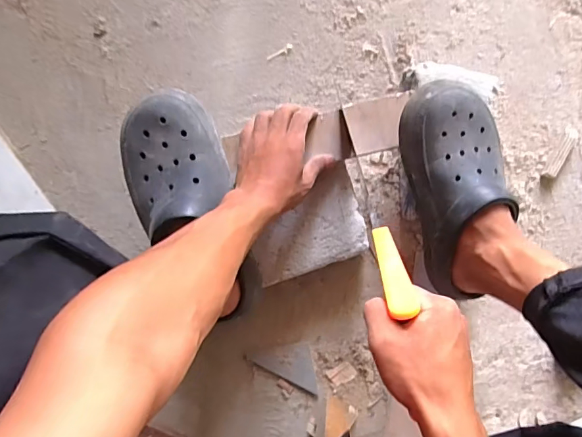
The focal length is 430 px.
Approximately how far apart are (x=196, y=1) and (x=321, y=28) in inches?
6.91

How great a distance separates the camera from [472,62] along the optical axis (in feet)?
2.058

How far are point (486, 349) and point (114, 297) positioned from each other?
0.567 metres

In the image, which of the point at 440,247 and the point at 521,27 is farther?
the point at 521,27

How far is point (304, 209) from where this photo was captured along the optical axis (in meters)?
0.574

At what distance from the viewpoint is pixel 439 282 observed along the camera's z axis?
1.741 feet

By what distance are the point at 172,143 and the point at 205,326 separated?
256 mm

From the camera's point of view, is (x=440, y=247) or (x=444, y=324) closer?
(x=444, y=324)

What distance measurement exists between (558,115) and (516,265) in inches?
13.11

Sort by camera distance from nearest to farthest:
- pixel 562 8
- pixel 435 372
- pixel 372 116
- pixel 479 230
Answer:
pixel 435 372 → pixel 479 230 → pixel 372 116 → pixel 562 8

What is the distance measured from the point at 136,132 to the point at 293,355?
370mm

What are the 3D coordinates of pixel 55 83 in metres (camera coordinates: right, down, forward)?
(-0.317, -0.179, 0.674)

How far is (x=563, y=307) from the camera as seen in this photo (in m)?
0.343

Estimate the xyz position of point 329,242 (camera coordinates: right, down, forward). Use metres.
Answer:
(0.055, 0.034, 0.569)

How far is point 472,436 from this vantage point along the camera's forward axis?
0.823 ft

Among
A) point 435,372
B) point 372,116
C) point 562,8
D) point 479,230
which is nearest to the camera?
point 435,372

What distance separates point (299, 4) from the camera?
647 millimetres

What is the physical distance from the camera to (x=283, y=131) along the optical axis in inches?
19.91

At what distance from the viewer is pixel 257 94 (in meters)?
0.653

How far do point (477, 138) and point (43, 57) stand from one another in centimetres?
59.6

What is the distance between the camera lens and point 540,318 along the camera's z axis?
371 mm

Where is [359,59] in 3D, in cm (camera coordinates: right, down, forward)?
(10.4, -22.5, 64.2)

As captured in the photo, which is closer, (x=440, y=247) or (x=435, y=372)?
(x=435, y=372)
